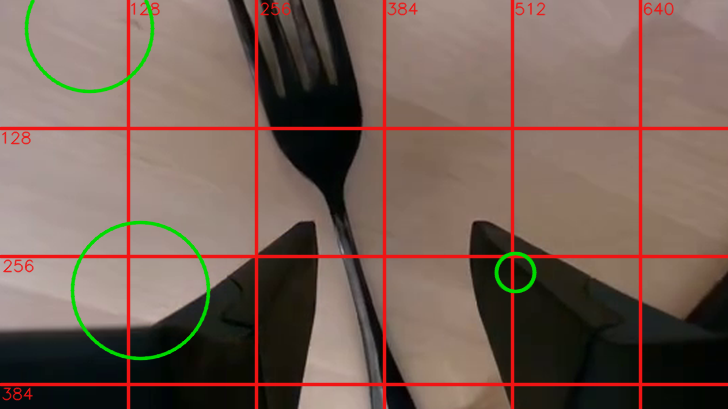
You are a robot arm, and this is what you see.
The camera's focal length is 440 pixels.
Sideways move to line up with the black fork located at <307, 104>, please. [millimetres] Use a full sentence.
Taken left-right from the claw, the black fork located at <307, 104> is located 23 mm to the left.
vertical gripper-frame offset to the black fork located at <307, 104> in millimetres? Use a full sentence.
Looking through the wrist camera, the vertical separation between the gripper's forward line and the black fork located at <307, 104> is 34 mm up.
